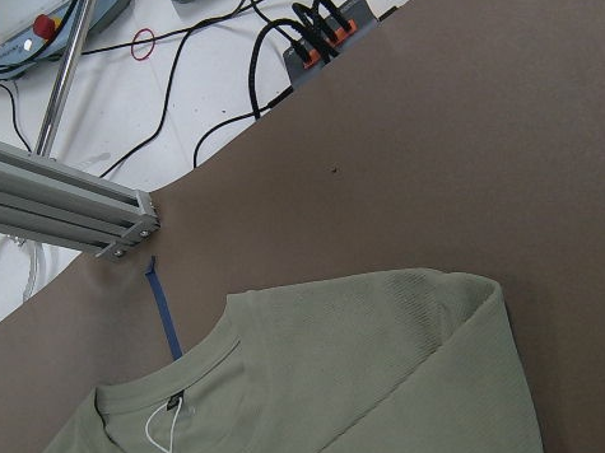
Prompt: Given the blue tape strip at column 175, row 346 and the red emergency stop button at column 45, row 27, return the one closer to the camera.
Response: the blue tape strip

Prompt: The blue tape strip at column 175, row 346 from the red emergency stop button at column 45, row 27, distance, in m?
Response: 0.524 m

